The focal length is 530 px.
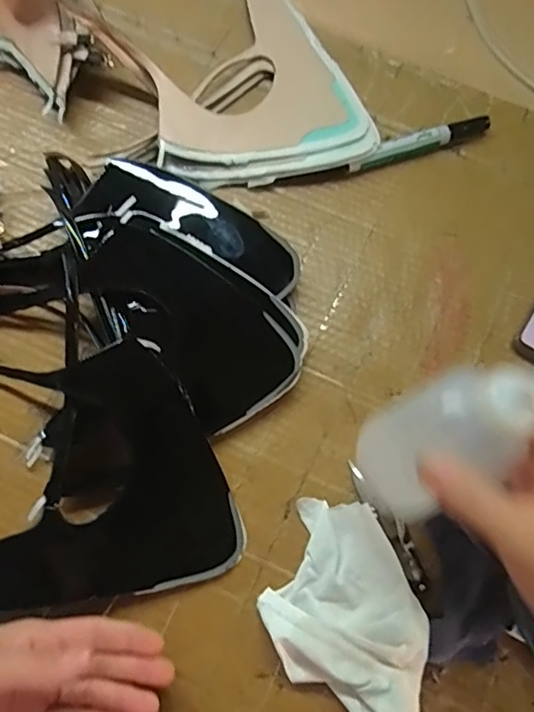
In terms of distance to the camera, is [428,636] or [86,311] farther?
[86,311]

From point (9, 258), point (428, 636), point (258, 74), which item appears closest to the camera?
point (428, 636)

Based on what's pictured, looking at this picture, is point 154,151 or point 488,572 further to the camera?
point 154,151

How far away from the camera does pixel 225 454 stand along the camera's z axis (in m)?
0.41

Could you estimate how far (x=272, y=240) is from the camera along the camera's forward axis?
1.443 feet

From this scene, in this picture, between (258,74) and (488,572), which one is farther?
(258,74)

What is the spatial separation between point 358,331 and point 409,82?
0.26 meters

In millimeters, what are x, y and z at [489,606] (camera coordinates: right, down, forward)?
(154, 174, 365)

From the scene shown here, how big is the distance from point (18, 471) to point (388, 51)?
0.51m

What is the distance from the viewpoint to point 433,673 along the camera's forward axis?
36.4cm

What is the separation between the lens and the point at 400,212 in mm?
477

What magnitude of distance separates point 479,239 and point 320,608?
0.34m

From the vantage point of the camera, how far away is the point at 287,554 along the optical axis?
38.9cm

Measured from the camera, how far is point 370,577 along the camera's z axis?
0.38 meters

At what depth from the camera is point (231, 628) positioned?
37.1 cm

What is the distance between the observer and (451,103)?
508 mm

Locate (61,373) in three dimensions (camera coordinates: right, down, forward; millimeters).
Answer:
(-154, 13, 396)

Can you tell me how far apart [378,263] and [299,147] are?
12.4 cm

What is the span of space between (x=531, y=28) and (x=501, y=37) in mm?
33

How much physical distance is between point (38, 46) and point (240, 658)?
54.0 cm

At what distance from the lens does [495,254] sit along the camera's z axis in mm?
468

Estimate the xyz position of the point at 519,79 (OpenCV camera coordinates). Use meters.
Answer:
(0.248, -0.272, 0.525)

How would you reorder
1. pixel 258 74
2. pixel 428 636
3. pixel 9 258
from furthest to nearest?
pixel 258 74 → pixel 9 258 → pixel 428 636
